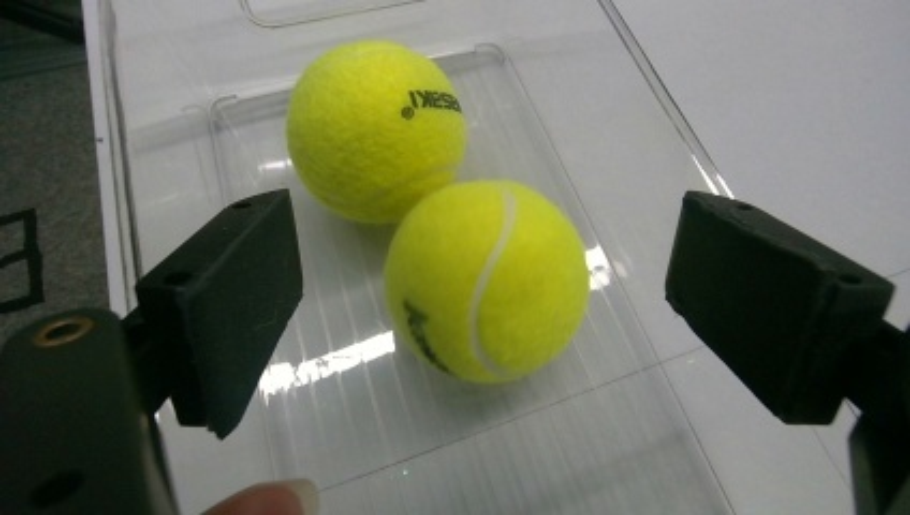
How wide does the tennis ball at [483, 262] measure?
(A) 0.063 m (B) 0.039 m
A
